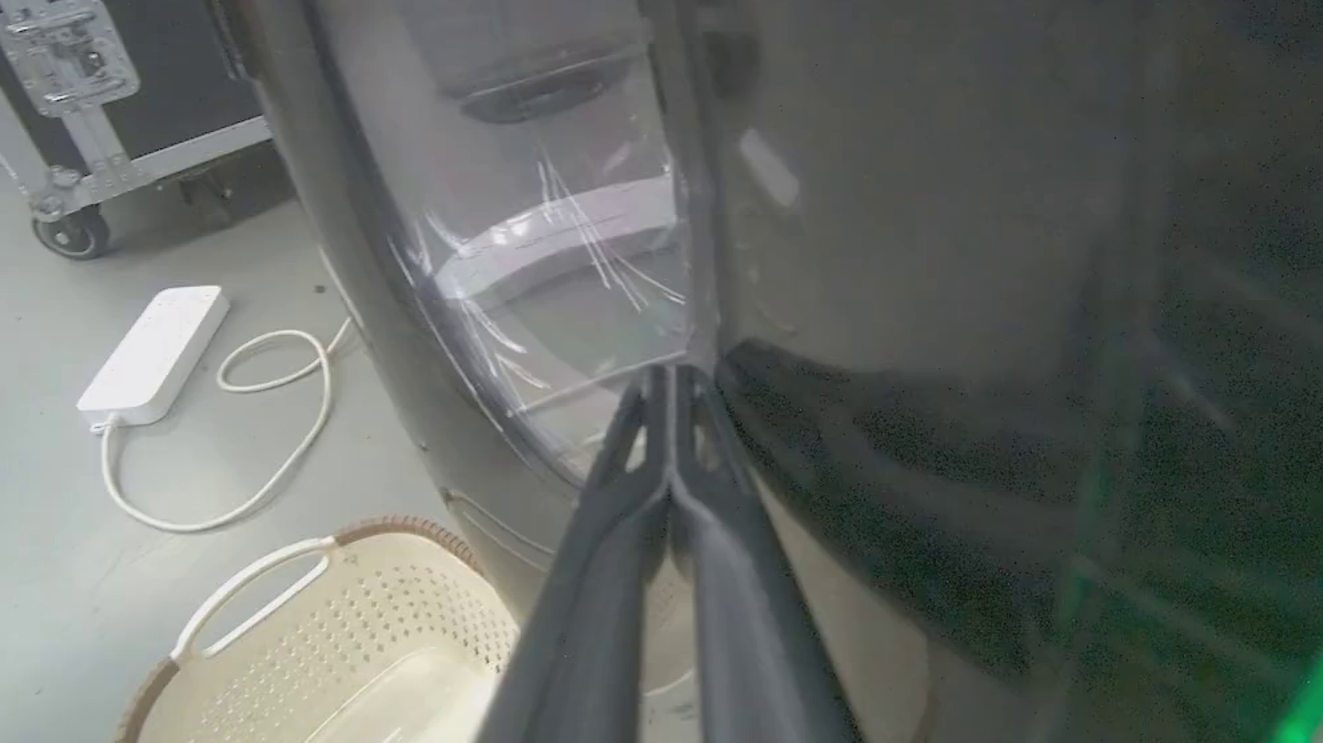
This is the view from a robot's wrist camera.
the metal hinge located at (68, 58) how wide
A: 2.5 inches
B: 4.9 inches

B

